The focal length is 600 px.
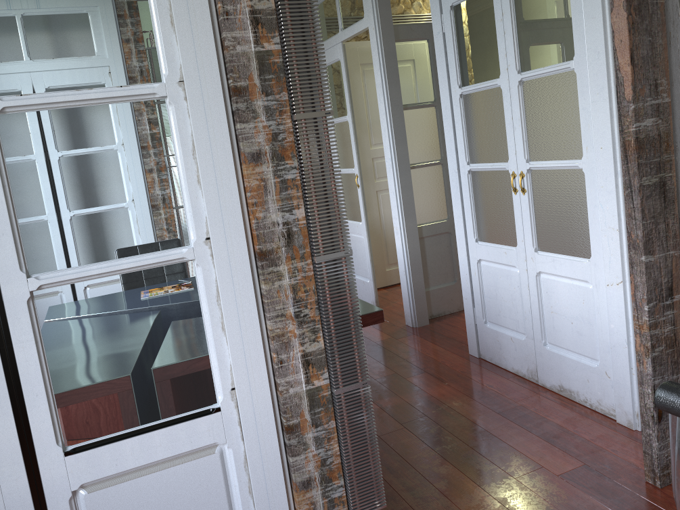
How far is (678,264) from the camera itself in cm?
215

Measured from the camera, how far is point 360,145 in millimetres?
5432

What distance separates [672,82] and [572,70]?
0.53 m

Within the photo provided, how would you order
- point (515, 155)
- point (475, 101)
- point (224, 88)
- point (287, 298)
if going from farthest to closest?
point (475, 101) > point (515, 155) > point (287, 298) > point (224, 88)

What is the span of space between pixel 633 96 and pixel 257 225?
1.33 metres

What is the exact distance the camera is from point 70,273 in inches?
58.8

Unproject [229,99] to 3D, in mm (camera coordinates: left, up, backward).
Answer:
(298, 416, -1585)

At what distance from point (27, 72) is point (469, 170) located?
2495mm

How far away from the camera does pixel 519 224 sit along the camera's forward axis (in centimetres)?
308

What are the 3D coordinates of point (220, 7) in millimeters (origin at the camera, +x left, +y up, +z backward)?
(310, 642, -1525)

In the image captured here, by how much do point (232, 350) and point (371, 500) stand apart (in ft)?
2.10

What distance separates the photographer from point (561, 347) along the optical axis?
300 cm

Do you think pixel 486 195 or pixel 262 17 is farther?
pixel 486 195

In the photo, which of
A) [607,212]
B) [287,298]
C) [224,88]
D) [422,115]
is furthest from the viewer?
[422,115]

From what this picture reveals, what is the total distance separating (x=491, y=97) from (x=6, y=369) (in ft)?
8.34

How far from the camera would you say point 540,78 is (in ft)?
9.02

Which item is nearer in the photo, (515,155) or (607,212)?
(607,212)

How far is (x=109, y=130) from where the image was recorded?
1.49 m

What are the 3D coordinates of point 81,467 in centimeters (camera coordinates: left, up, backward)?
(66, -54, -155)

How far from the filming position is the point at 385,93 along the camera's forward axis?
4.12 m

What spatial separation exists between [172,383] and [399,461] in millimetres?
1370

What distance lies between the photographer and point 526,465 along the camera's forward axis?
2.50 metres

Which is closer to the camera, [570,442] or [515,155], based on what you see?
[570,442]
